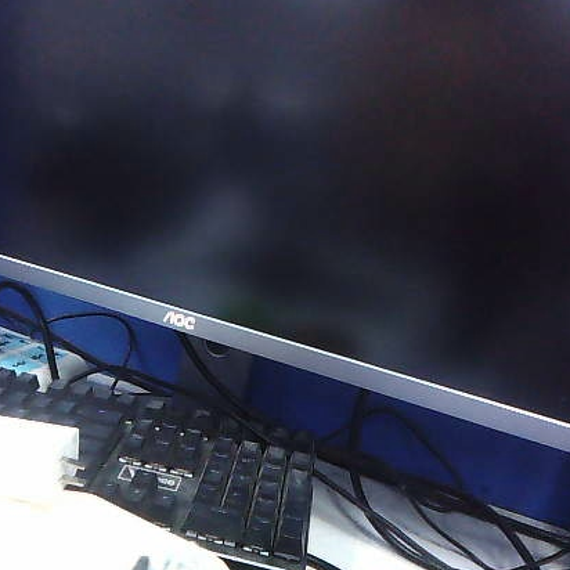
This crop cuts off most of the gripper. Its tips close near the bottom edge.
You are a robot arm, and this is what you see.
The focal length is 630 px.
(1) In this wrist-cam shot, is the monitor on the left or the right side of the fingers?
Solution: right
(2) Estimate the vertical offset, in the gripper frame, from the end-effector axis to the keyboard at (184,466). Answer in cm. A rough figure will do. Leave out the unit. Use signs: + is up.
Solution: -24
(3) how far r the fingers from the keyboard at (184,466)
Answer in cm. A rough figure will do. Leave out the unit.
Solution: 35
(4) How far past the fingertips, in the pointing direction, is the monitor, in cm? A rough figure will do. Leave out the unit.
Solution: 29
